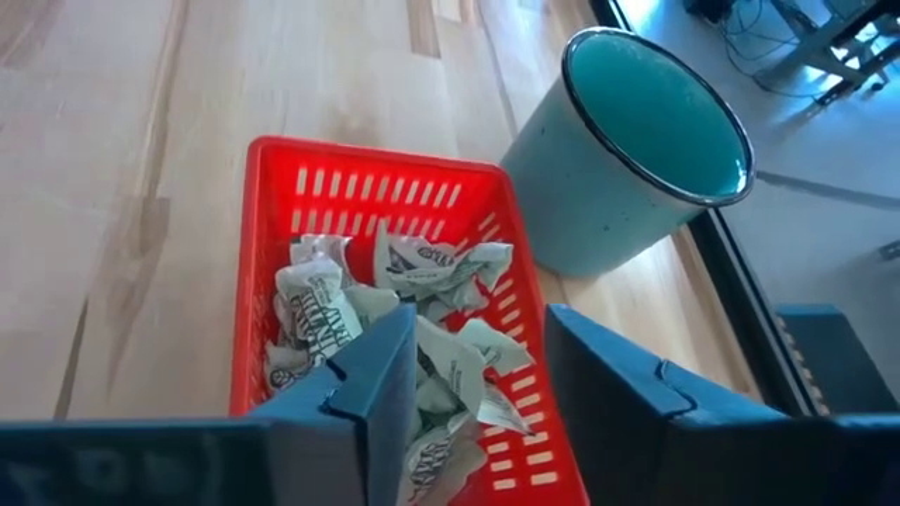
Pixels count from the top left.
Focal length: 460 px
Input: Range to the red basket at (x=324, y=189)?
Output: 0.198 m.
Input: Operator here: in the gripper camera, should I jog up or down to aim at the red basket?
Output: Up.
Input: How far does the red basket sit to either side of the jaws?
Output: Left 0.064 m.
